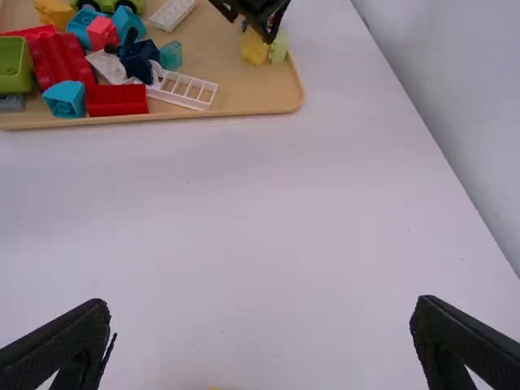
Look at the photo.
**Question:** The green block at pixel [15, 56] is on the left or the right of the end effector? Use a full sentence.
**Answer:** The lateral correction needed for the green block at pixel [15, 56] is to the left.

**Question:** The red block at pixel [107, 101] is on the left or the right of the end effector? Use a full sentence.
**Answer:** The lateral correction needed for the red block at pixel [107, 101] is to the left.

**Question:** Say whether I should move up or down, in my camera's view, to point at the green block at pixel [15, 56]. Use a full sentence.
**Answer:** For pointing at the green block at pixel [15, 56], the required shift in the wrist image is up.

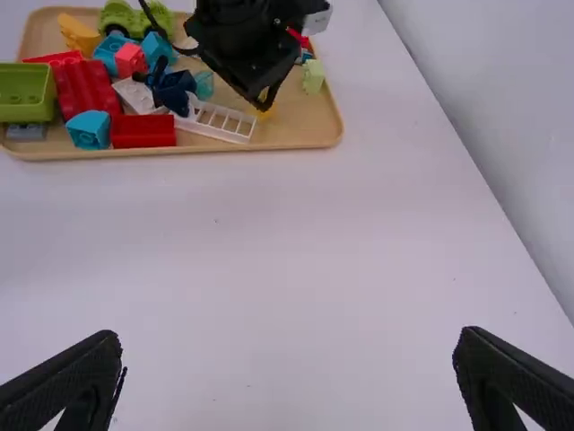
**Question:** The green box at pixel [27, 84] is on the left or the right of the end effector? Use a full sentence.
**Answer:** The lateral correction needed for the green box at pixel [27, 84] is to the left.

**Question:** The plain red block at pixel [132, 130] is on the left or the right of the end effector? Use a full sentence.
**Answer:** The lateral correction needed for the plain red block at pixel [132, 130] is to the left.

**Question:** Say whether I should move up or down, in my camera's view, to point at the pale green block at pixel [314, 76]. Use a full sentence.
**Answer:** For pointing at the pale green block at pixel [314, 76], the required shift in the wrist image is up.

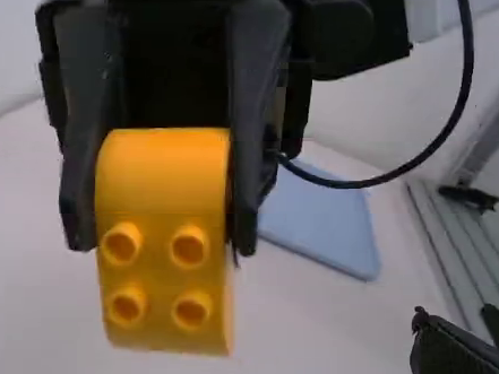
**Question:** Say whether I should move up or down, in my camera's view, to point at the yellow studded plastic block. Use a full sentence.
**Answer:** For pointing at the yellow studded plastic block, the required shift in the wrist image is up.

